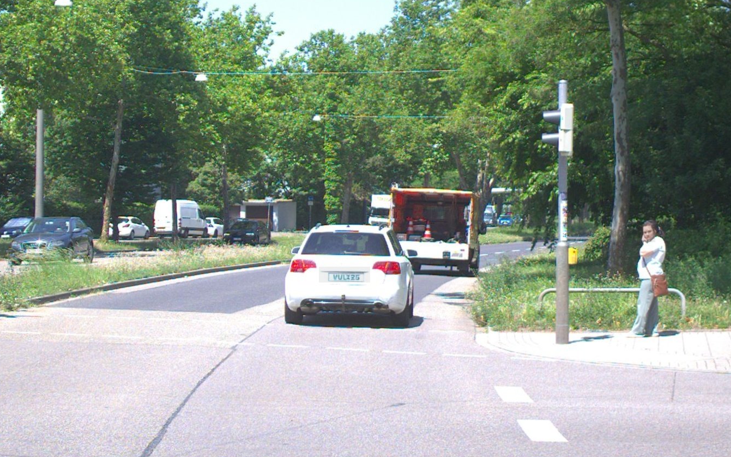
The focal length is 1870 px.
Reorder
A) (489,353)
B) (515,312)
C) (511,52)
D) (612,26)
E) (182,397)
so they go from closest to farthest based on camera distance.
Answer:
(182,397), (489,353), (515,312), (612,26), (511,52)

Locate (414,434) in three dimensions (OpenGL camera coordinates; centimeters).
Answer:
(35, -144, -1322)

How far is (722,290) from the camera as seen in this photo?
93.4 feet

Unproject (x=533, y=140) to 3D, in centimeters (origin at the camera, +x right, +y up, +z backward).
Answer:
(443, 229, -4934)

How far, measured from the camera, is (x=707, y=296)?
28482mm

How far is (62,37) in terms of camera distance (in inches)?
2590

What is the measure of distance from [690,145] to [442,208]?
45.9ft

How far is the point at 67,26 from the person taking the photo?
6611 cm

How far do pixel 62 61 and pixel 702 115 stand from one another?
3078 centimetres

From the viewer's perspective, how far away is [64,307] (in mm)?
28037

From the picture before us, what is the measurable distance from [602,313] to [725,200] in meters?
17.4

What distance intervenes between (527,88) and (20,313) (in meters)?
24.5

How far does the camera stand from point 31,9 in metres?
72.0

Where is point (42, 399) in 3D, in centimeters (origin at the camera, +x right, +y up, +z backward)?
(-257, -135, -1481)

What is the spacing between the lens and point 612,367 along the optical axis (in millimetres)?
20382

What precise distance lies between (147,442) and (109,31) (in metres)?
54.6

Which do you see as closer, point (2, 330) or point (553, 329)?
point (2, 330)

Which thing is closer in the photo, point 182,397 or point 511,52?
point 182,397

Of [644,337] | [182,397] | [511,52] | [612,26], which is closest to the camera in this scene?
[182,397]

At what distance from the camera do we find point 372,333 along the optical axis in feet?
79.7

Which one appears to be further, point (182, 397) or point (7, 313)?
point (7, 313)

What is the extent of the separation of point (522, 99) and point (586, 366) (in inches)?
1129

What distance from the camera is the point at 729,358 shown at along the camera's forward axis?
21.2 meters
